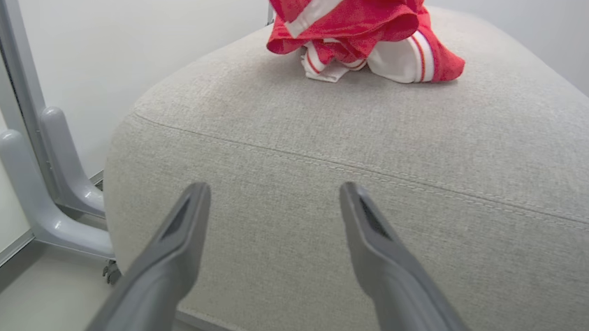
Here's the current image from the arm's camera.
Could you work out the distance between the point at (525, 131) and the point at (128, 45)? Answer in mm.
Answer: 659 millimetres
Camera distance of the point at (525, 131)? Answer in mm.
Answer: 288 millimetres
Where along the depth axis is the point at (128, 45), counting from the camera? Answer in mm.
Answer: 650 millimetres
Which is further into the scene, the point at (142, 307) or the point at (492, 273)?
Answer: the point at (492, 273)
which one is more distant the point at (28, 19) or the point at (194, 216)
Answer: the point at (28, 19)
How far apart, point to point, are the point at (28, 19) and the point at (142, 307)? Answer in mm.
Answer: 559 millimetres
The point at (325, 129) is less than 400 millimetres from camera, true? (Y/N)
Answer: Y
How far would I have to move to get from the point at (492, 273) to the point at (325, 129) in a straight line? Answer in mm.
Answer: 163 millimetres
